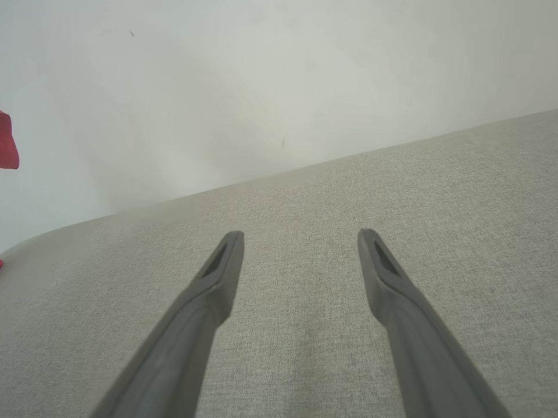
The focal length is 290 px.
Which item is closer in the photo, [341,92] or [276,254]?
[276,254]

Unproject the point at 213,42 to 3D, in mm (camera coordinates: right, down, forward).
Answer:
(-107, -276, 505)

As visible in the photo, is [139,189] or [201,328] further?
[139,189]

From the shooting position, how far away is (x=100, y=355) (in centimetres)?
21.9

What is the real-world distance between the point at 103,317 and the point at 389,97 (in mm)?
511

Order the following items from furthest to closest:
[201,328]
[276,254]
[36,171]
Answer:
[36,171], [276,254], [201,328]

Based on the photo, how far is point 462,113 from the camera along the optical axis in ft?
1.577

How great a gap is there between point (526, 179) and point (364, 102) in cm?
33.4

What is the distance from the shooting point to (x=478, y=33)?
422 millimetres

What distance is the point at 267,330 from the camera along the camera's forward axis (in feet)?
0.602

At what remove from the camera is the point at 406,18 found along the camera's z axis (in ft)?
1.427

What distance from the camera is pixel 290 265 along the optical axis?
0.742 ft

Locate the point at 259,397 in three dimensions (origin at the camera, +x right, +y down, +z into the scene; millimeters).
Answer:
(-11, 105, 151)

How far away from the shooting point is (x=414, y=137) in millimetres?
516

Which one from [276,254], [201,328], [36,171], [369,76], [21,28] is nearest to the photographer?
[201,328]

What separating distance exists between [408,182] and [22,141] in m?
0.795

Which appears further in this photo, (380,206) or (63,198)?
(63,198)

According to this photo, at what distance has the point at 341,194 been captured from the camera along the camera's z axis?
29.5 cm

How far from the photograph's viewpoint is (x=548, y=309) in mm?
130

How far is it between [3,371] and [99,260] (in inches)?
5.29

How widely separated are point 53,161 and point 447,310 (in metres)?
0.812

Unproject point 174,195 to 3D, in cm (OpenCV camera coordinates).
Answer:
(-23.1, -2.9, 67.1)

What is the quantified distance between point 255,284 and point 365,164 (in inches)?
8.41
